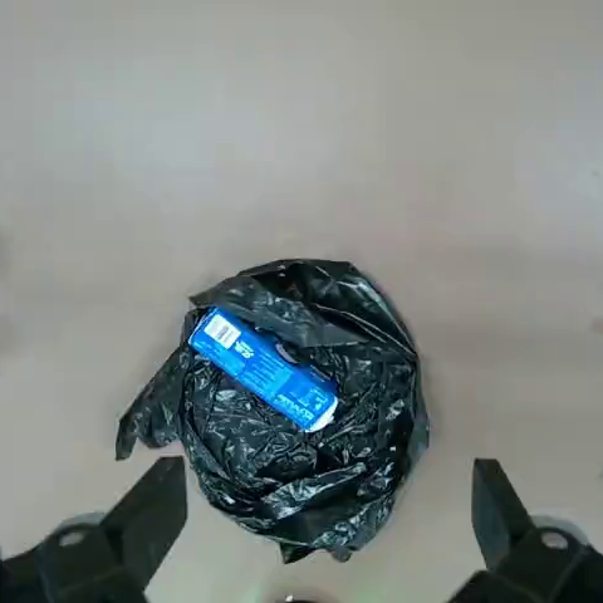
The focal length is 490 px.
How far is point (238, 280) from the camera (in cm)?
53.2
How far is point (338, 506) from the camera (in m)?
0.613
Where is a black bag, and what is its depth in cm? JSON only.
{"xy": [309, 490], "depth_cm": 62.8}
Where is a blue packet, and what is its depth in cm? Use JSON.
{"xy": [295, 390], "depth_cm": 56.6}
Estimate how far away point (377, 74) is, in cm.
53.8
